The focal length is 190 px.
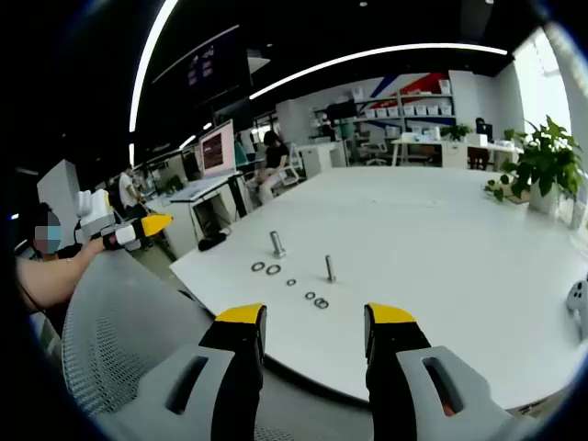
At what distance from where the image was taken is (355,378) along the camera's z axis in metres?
0.182

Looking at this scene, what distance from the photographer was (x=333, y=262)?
16.42 inches

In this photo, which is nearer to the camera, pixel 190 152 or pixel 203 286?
pixel 203 286

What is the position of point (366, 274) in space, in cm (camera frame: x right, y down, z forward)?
(11.5, 10.9, 36.1)

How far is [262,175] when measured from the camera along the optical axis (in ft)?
8.114

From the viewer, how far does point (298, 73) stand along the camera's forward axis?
379.0 cm

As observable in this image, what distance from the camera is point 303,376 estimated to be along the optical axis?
0.652 ft

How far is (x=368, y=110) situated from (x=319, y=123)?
1674 mm

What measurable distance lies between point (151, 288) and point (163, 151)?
5683 millimetres

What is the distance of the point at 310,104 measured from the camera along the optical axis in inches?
222.74

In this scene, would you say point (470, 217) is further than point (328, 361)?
Yes

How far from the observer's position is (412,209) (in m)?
0.558

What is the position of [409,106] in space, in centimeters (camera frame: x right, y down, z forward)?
(267.4, -298.4, 396.1)

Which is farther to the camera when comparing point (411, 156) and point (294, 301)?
point (411, 156)

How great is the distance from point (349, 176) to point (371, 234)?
0.644 metres

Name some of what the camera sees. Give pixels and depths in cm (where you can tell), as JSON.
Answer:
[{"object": "rings", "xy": [273, 269]}, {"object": "stud", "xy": [277, 243], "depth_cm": 46.5}]

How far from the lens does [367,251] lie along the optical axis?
42.5cm

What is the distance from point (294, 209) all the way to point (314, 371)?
61.7 centimetres
